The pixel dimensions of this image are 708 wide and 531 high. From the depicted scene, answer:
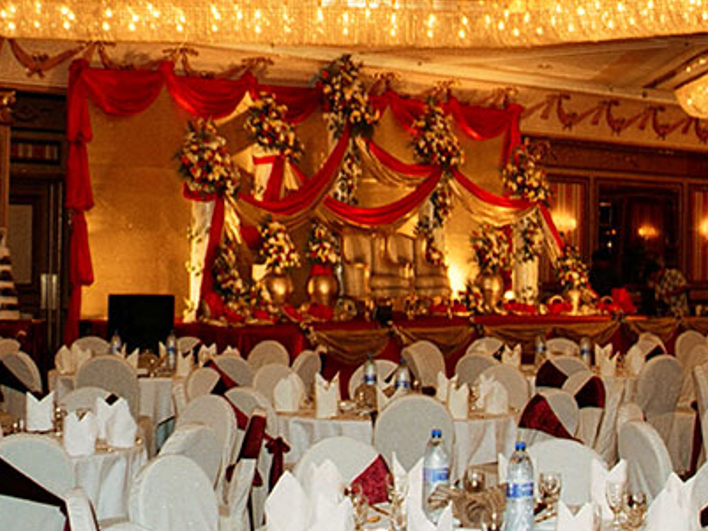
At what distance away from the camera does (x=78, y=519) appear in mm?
4630

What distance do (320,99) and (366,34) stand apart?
386cm

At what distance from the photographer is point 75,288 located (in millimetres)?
14213

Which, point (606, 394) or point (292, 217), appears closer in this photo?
point (606, 394)

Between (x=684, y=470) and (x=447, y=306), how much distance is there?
5761 mm

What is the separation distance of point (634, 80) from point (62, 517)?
12.9 meters

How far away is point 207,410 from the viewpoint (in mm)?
7180

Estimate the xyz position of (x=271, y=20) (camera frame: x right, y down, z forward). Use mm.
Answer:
(-615, -1829, 11267)

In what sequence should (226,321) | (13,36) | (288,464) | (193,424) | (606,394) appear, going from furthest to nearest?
1. (226,321)
2. (13,36)
3. (606,394)
4. (288,464)
5. (193,424)

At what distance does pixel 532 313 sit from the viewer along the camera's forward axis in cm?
1593

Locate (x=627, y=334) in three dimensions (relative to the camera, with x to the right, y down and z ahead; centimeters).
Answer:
(296, 75, 1614)

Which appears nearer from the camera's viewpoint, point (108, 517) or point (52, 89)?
point (108, 517)

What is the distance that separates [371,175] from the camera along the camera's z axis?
15.7 metres

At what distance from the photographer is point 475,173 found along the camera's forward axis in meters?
17.1

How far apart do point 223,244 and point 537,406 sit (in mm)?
6866

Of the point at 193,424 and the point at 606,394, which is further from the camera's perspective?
the point at 606,394

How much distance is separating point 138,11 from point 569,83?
7.42 metres

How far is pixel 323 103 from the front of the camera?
15059mm

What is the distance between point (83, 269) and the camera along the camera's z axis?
1411 centimetres

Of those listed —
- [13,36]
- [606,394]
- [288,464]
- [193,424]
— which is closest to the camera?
[193,424]

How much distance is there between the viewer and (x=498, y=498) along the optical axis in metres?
4.77

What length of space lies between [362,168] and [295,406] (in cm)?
728

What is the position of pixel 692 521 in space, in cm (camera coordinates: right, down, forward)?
(106, 80, 465)
